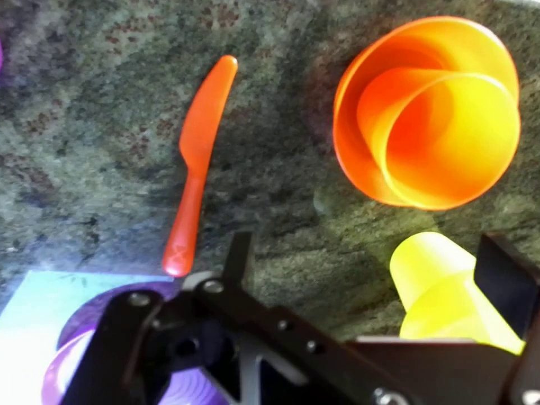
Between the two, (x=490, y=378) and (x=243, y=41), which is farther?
(x=243, y=41)

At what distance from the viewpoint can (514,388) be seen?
0.230 feet

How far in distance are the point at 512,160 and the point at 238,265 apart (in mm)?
291

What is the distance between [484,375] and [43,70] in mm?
278

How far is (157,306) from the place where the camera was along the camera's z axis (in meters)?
0.106

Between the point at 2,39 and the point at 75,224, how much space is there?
0.416 ft

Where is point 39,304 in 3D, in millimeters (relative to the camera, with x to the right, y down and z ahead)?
(-182, 81, 335)

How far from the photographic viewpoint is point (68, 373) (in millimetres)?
363

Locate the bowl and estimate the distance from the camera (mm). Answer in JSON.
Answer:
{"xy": [346, 126], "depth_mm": 272}

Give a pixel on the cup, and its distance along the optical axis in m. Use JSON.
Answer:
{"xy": [446, 141], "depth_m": 0.278}

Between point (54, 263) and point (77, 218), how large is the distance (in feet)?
0.146

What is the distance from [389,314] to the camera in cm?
38.7

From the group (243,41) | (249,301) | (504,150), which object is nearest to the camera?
(249,301)

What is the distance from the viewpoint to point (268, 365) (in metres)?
0.092

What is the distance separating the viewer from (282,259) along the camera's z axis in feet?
1.126

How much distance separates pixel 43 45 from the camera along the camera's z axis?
0.828ft

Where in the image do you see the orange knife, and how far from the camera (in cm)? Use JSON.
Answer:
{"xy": [198, 147], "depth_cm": 28.8}

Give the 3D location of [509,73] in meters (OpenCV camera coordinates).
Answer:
(0.147, -0.079, 0.248)

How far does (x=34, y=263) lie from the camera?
1.041ft

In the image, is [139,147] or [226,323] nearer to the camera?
[226,323]
